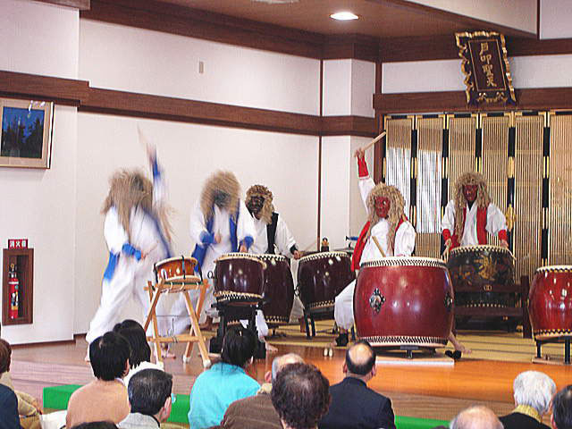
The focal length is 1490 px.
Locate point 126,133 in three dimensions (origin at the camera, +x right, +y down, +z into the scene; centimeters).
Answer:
(-145, -73, 1348)

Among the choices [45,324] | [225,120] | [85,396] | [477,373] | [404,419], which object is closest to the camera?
[85,396]

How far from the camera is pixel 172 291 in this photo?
10.5 m

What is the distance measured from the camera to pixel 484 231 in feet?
46.1

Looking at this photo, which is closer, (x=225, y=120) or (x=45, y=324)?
(x=45, y=324)

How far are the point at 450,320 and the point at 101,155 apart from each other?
12.8ft

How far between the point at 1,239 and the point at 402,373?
135 inches

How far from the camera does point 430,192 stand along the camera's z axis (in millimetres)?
15853

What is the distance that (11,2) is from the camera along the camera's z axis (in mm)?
11511

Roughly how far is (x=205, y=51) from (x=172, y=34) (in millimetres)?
566

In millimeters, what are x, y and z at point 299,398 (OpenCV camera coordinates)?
(42, 555, 4494)

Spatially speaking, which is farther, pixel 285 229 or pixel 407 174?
pixel 407 174

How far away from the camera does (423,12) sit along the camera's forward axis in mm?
13272

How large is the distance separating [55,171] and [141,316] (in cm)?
218

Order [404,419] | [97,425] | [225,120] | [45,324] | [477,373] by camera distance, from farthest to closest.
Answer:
[225,120] → [45,324] → [477,373] → [404,419] → [97,425]

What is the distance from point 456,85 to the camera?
51.2 ft

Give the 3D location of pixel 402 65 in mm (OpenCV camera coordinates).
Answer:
(1258, -1605, 16025)

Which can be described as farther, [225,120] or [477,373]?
[225,120]

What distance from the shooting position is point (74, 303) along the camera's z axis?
1268cm

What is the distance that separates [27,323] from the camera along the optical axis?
1163 cm

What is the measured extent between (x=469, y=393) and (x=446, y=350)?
268 cm

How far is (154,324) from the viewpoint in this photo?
10.5 meters

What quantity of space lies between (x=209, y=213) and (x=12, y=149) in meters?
1.72
